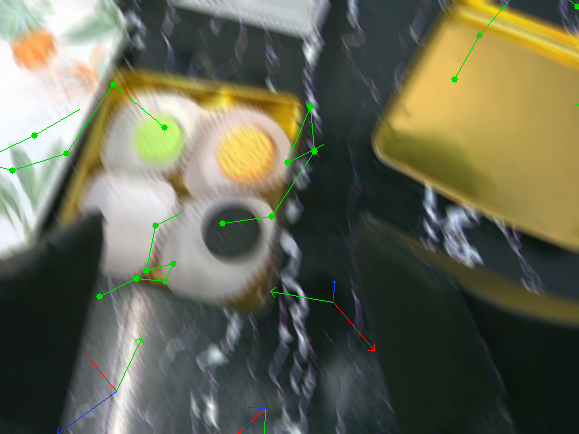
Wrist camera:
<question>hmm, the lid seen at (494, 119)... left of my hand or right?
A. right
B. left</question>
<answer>A</answer>
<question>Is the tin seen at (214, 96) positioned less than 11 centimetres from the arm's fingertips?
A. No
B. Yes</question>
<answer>A</answer>
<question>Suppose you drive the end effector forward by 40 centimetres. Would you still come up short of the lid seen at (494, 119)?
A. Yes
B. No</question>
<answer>B</answer>
